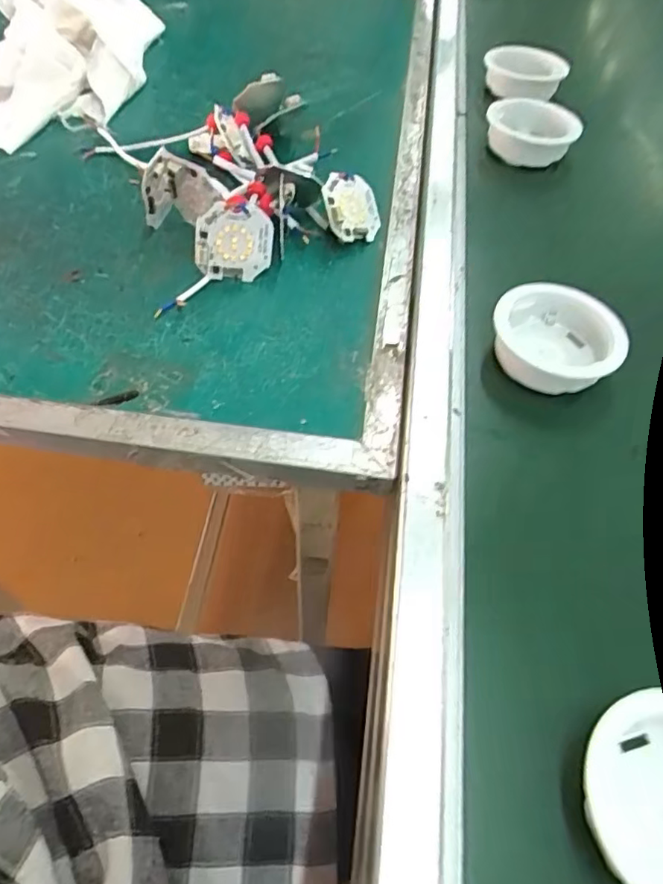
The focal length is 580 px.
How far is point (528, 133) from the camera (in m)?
0.47
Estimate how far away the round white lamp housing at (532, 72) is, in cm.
54.3
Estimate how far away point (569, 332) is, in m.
0.33
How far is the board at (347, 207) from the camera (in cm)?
41.1
